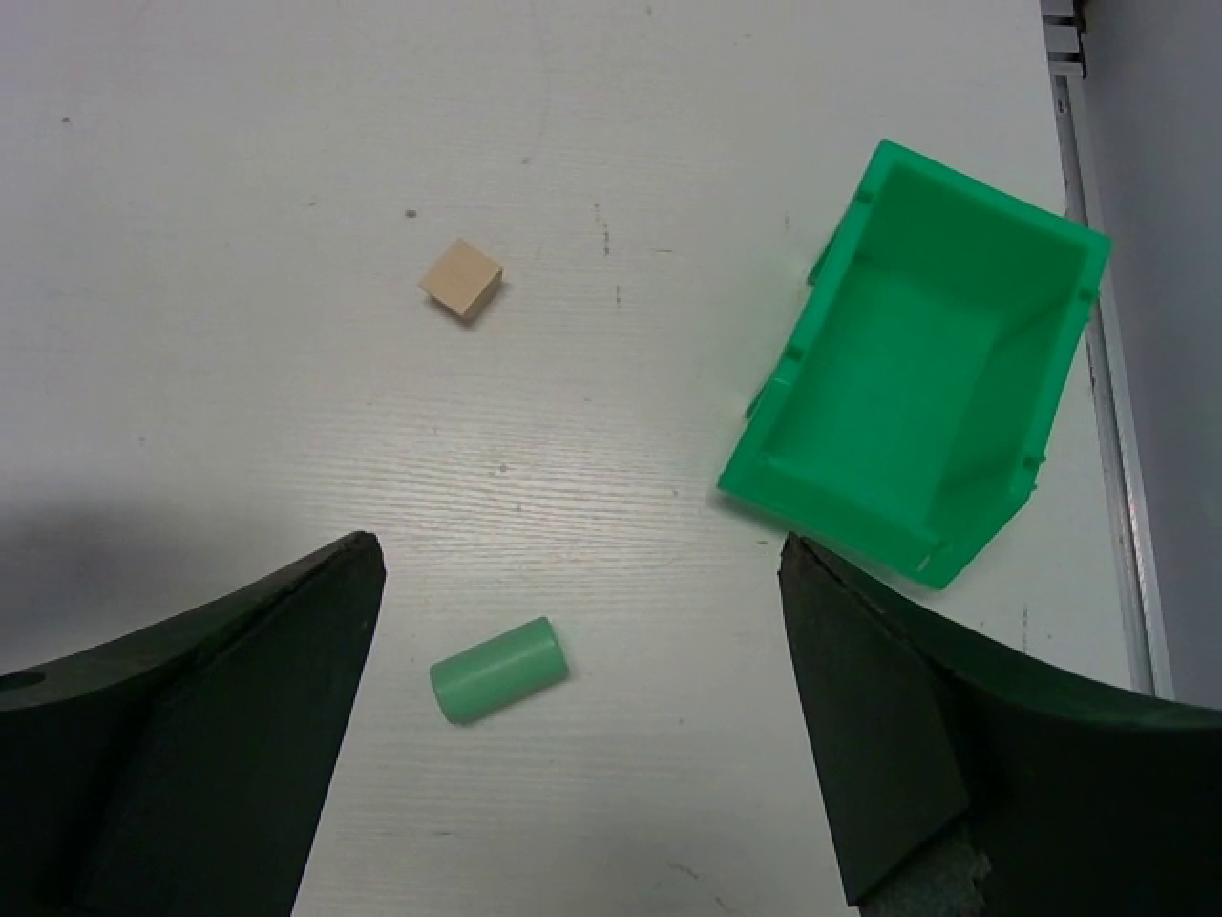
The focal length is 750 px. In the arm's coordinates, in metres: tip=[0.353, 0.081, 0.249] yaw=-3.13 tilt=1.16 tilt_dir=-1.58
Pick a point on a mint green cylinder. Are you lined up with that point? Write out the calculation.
Mint green cylinder: pixel (510, 667)
Going straight down, the gripper lands at: (585, 628)
Offset right in the image ≈ -0.034 m
Offset up in the image ≈ -0.020 m
Image right, in the arm's axes = (cos(yaw), sin(yaw)) = (cos(-3.13), sin(-3.13)) = (-1.000, -0.012)
Image up, in the arm's axes = (-sin(yaw), cos(yaw)) = (0.012, -1.000)
Move = offset right · image right + offset up · image up = -0.034 · (-1.000, -0.012) + (-0.020) · (0.012, -1.000) = (0.034, 0.020) m
Target = tip + move = (0.353, 0.081) + (0.034, 0.020) = (0.387, 0.101) m
Length of the move = √(0.034² + 0.020²) = 0.039 m
Lined up (within 0.02 m)? 0.039 ≥ 0.02, so no
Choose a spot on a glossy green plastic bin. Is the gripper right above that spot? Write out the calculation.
Glossy green plastic bin: pixel (892, 440)
Going straight down, the gripper lands at: (585, 628)
Offset right in the image ≈ 0.165 m
Offset up in the image ≈ 0.101 m
Image right, in the arm's axes = (cos(yaw), sin(yaw)) = (cos(-3.13), sin(-3.13)) = (-1.000, -0.012)
Image up, in the arm's axes = (-sin(yaw), cos(yaw)) = (0.012, -1.000)
Move = offset right · image right + offset up · image up = 0.165 · (-1.000, -0.012) + 0.101 · (0.012, -1.000) = (-0.164, -0.103) m
Target = tip + move = (0.353, 0.081) + (-0.164, -0.103) = (0.189, -0.022) m
Length of the move = √((-0.164)² + (-0.103)²) = 0.194 m
Lined up (within 0.02 m)? 0.194 ≥ 0.02, so no
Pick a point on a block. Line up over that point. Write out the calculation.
Block: pixel (464, 277)
Going straight down, the gripper lands at: (585, 628)
Offset right in the image ≈ -0.066 m
Offset up in the image ≈ 0.181 m
Image right, in the arm's axes = (cos(yaw), sin(yaw)) = (cos(-3.13), sin(-3.13)) = (-1.000, -0.012)
Image up, in the arm's axes = (-sin(yaw), cos(yaw)) = (0.012, -1.000)
Move = offset right · image right + offset up · image up = -0.066 · (-1.000, -0.012) + 0.181 · (0.012, -1.000) = (0.068, -0.180) m
Target = tip + move = (0.353, 0.081) + (0.068, -0.180) = (0.421, -0.099) m
Length of the move = √(0.068² + (-0.180)²) = 0.192 m
Lined up to begin with (within 0.02 m)? 0.192 ≥ 0.02, so no
